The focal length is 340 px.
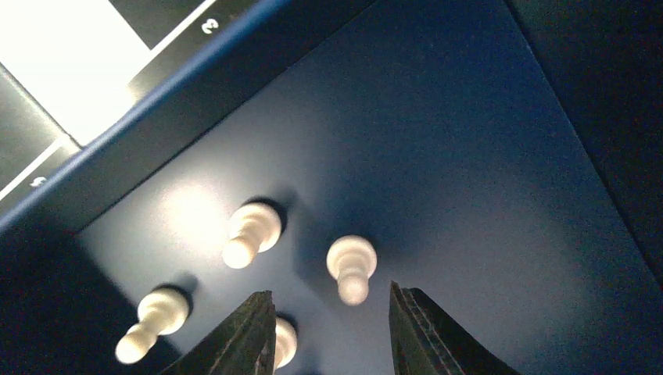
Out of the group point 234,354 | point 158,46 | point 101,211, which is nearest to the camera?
point 234,354

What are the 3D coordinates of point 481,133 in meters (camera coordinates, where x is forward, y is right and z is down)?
(0.103, 0.046, -0.017)

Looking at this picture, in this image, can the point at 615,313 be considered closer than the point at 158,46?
No

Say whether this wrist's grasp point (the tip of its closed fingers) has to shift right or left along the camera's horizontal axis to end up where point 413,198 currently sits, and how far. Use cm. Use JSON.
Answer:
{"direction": "right", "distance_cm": 2.4}

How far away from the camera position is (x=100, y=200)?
10.0 cm

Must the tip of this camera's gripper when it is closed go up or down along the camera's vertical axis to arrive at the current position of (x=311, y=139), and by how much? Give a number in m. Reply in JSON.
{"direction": "up", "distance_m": 0.050}

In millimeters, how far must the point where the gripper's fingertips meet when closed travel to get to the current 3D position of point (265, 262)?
34

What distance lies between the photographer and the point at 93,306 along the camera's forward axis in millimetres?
121

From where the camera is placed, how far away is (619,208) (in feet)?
0.350

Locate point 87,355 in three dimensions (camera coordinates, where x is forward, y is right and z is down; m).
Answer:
(0.126, -0.093, 0.062)

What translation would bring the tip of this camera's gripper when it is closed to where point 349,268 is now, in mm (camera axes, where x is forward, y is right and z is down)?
(4, 3, -11)

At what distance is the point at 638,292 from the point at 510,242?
1.95 inches

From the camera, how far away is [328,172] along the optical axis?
107 mm

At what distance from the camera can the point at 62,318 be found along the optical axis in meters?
0.122

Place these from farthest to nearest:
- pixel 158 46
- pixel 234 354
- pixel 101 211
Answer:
1. pixel 101 211
2. pixel 158 46
3. pixel 234 354

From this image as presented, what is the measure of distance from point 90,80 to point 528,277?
14.7cm

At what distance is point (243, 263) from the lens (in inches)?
3.62

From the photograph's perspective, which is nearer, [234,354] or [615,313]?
[234,354]

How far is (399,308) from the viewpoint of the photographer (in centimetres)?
8.4

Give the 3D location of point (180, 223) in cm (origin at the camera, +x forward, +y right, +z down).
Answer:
(11.3, -5.2, 1.1)

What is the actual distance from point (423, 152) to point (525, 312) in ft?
0.228

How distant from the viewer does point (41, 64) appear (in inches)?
3.42

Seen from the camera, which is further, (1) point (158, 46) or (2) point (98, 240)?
(2) point (98, 240)

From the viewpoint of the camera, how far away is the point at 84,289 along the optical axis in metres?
0.119

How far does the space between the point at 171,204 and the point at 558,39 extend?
124 millimetres

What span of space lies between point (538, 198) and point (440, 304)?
0.158 ft

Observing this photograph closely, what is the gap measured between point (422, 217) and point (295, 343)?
62mm
